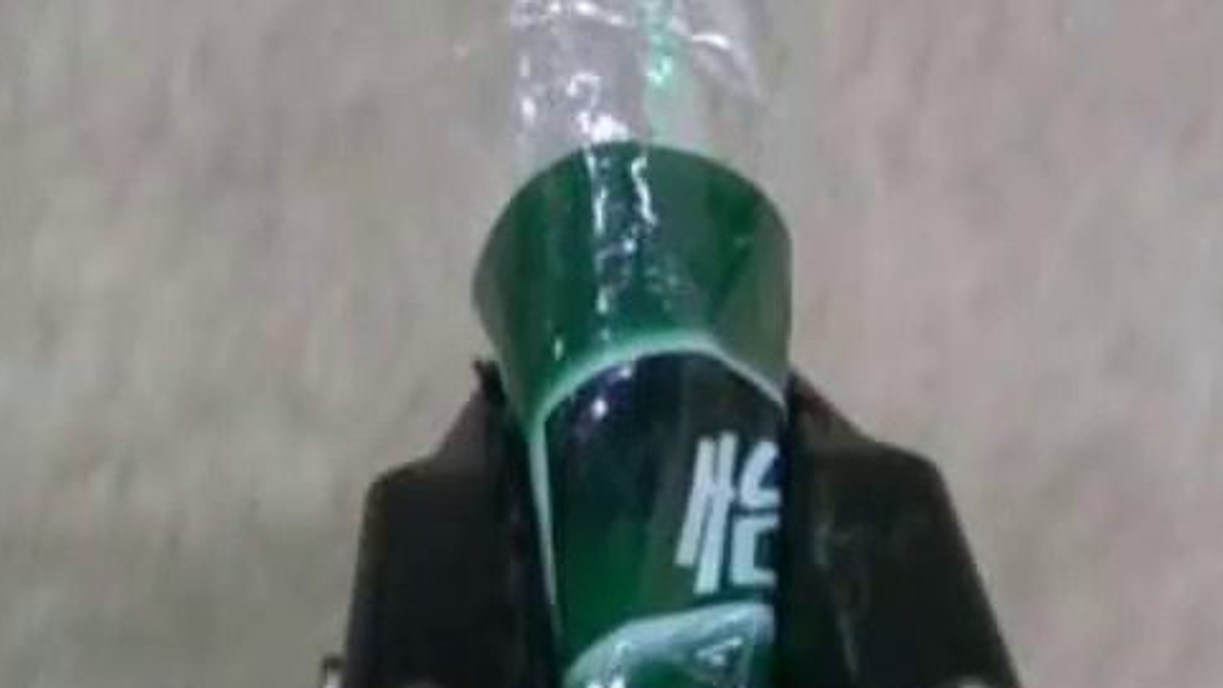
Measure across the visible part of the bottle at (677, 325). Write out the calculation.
Actual size ≈ 2.8 cm
Opposite edges: (490, 336), (787, 319)
Size in pixels = sqrt((787 - 490)^2 + (336 - 319)^2) = 297 px
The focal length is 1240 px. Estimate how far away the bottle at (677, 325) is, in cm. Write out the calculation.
Distance from the camera = focal length * actual size / size in pixels = 1240 * 2.8 / 297 = 11.7 cm
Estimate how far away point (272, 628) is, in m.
0.18
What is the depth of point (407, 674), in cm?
9.6
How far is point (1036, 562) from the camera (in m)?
0.19
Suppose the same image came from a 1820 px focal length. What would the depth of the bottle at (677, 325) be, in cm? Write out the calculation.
Distance from the camera = focal length * actual size / size in pixels = 1820 * 2.8 / 297 = 17.2 cm
